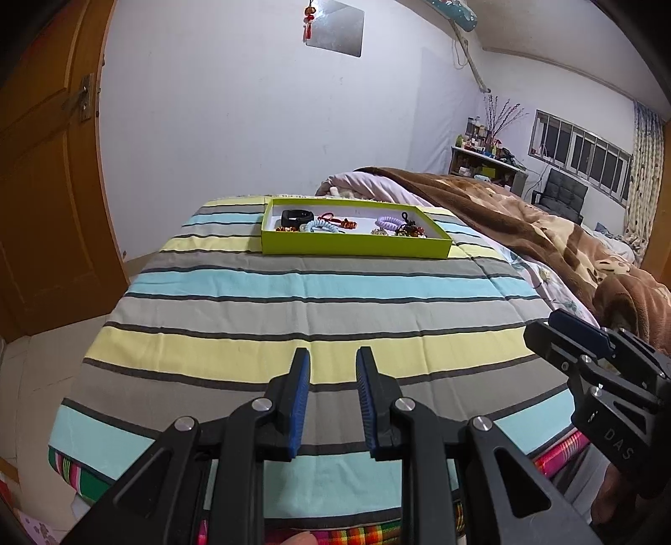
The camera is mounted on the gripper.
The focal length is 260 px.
### How far back from the lens is the point at (427, 159)?
Options: 194 centimeters | 74 centimeters | 46 centimeters | 120 centimeters
194 centimeters

### How far back from the lens is the point at (366, 379)?
Options: 5 centimeters | 18 centimeters | 9 centimeters
9 centimeters

### How far back from the lens is the point at (552, 325)?
Options: 26 centimeters | 50 centimeters | 13 centimeters | 7 centimeters
13 centimeters

### How far back from the lens is the point at (276, 494)?
Options: 5 centimeters | 2 centimeters | 11 centimeters
11 centimeters

